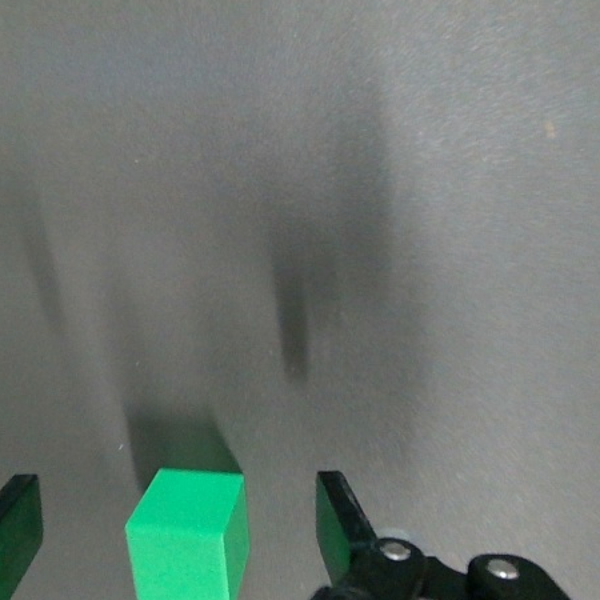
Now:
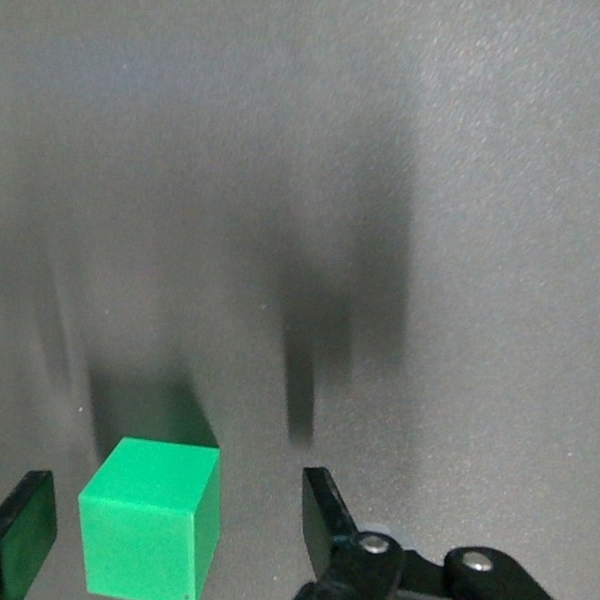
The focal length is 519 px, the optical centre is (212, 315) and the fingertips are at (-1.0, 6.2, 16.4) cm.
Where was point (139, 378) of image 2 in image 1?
[169, 417]
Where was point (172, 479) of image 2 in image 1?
[203, 505]
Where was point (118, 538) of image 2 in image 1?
[160, 560]
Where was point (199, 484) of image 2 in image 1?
[227, 508]
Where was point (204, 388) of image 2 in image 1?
[226, 421]
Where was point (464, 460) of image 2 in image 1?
[465, 467]
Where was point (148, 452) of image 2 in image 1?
[181, 482]
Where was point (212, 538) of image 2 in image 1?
[242, 555]
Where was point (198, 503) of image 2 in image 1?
[226, 525]
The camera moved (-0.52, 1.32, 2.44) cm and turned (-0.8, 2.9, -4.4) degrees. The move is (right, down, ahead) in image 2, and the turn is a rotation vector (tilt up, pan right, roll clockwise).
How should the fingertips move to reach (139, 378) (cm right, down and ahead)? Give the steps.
In image 1: (169, 417)
Lens distortion: small
With the camera's turn undone = (169, 417) rotated by (0.8, -2.9, 4.4) degrees = (135, 405)
Shift in y = 405 − 378 = 27 px
Pixels from centre = 405 − 315 = 90 px
Depth = (focal length × move down − pixels from centre × move ahead) ÷ shift = (519 × 1.32 − 90 × 2.44) ÷ 27 = (685.08 − 219.6) ÷ 27 = 465.48 ÷ 27 = 17.2 cm
Right of the camera = (x − centre x) × depth ÷ focal length = (139 − 212) × 17.2 ÷ 519 = -2.4 cm
Down from the camera = (y − centre y) × depth ÷ focal length = (378 − 315) × 17.2 ÷ 519 = 2.1 cm
From the fingertips = (right, down, depth) − fingertips = (-2.4, 2.1, 17.2) − (-1.0, 6.2, 16.4) = (-1.4, -4.1, 0.8) cm
Between the fingers? no
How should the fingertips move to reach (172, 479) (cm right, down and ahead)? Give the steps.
In image 1: (203, 505)
Lens distortion: small
With the camera's turn undone = (203, 505) rotated by (0.8, -2.9, 4.4) degrees = (163, 495)
Shift in y = 495 − 479 = 16 px
Pixels from centre = 495 − 315 = 180 px
Depth = (focal length × move down − pixels from centre × move ahead) ÷ shift = (519 × 1.32 − 180 × 2.44) ÷ 16 = (685.08 − 439.2) ÷ 16 = 245.88 ÷ 16 = 15.4 cm
Right of the camera = (x − centre x) × depth ÷ focal length = (172 − 212) × 15.4 ÷ 519 = -1.2 cm
Down from the camera = (y − centre y) × depth ÷ focal length = (479 − 315) × 15.4 ÷ 519 = 4.9 cm
From the fingertips = (right, down, depth) − fingertips = (-1.2, 4.9, 15.4) − (-1.0, 6.2, 16.4) = (-0.2, -1.3, -1.0) cm
Between the fingers? maybe
